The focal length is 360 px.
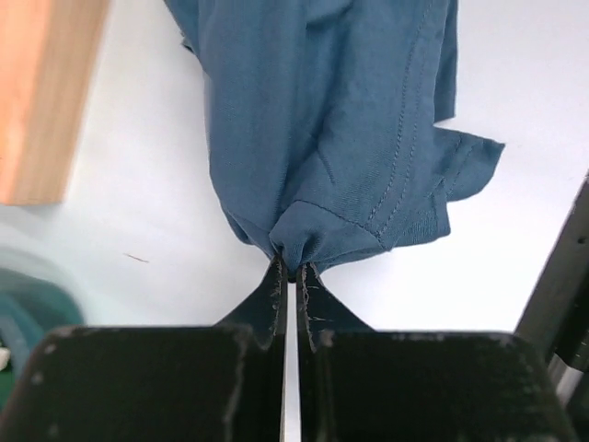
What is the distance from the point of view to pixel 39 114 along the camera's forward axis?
11.31 inches

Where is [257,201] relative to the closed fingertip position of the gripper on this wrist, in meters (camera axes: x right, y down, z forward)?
(-0.016, -0.027, 0.007)

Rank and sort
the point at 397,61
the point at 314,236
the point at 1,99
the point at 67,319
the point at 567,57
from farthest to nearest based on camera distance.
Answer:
1. the point at 67,319
2. the point at 1,99
3. the point at 567,57
4. the point at 397,61
5. the point at 314,236

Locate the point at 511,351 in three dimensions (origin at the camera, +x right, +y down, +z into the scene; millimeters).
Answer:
(20, 12, 34)

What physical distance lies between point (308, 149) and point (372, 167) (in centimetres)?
3.0

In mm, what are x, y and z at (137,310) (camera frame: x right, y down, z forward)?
(-150, 81, 335)

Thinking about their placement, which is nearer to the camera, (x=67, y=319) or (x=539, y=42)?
(x=539, y=42)

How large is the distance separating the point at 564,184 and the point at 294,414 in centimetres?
27.3

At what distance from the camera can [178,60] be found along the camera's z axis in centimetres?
29.5

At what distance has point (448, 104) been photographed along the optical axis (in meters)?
0.245

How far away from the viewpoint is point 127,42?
0.305m

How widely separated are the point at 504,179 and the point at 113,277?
0.340m

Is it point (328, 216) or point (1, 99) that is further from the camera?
point (1, 99)

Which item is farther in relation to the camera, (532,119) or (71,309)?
(71,309)

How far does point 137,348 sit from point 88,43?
1.162 feet

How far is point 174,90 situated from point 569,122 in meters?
0.293

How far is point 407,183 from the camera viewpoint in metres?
0.158

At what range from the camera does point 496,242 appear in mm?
255

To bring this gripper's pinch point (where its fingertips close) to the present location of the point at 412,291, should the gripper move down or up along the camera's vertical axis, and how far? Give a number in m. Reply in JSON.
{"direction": "down", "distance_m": 0.034}

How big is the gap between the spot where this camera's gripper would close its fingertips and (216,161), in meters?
0.059

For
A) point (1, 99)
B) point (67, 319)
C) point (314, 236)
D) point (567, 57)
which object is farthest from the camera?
point (67, 319)

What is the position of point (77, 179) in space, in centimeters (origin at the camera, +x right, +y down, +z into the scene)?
(-20.6, -4.2, 33.3)

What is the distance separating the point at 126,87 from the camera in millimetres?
310

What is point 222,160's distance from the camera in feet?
0.528

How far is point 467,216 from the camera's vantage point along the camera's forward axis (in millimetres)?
257

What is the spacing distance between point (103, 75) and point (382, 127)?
10.85 inches

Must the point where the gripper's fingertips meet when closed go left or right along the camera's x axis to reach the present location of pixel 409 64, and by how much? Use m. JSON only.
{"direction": "right", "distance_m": 0.053}
